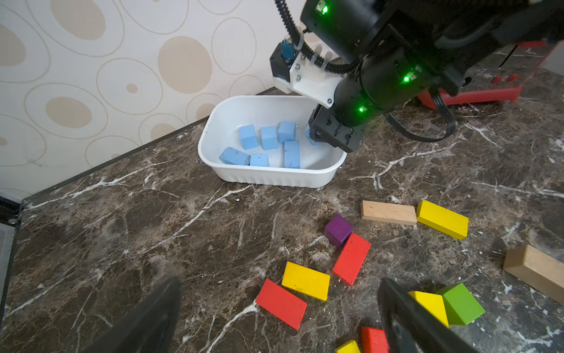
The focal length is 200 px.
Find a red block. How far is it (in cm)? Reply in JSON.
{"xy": [285, 305], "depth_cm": 24.6}
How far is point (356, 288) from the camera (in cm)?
26.2
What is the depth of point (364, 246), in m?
0.274
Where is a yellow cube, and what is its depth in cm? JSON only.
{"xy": [304, 280], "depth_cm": 26.0}
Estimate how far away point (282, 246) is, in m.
0.299
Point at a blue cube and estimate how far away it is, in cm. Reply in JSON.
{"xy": [249, 142], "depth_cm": 39.0}
